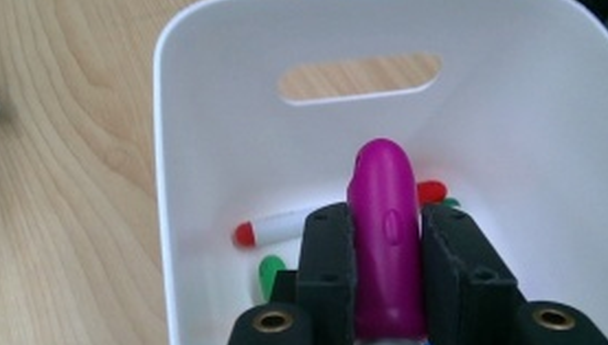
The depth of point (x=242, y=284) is 0.268 metres.
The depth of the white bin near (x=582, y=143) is 0.207 metres.
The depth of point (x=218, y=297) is 0.256 metres.
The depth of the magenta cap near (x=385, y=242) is 0.097 metres.
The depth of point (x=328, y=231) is 0.091 metres.
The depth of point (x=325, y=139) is 0.266 metres.
